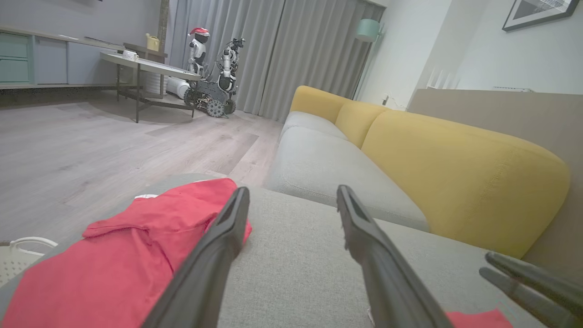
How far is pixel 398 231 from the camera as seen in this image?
514 mm

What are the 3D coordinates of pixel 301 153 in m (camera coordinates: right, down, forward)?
(0.044, -0.090, 0.962)

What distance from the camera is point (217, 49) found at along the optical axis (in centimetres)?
331.4

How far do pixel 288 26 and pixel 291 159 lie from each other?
3122 millimetres

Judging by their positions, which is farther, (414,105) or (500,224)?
(414,105)

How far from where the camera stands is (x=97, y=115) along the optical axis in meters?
1.615

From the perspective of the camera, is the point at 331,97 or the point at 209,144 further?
the point at 331,97

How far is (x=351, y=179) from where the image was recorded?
806 mm

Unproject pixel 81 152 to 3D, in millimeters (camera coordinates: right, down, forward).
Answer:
(-1084, -110, 1113)

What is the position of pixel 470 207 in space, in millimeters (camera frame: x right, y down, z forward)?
(568, 106, 685)

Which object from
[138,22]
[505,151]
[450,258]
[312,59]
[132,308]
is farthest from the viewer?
[312,59]

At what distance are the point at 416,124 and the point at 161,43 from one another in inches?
115.33

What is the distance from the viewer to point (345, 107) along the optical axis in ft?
8.169

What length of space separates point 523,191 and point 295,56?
3321mm

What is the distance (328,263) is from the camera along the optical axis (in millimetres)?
338

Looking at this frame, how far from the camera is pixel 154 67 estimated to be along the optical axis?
1.662 m

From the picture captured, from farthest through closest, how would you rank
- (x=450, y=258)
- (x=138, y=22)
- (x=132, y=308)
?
(x=138, y=22), (x=450, y=258), (x=132, y=308)

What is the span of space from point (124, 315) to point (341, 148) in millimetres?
1244

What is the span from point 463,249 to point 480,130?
0.529 metres

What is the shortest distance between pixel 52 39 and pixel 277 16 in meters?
2.648

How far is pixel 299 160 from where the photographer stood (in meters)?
0.876

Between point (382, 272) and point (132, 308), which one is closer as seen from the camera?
point (382, 272)

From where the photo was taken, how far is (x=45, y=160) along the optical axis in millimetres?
962
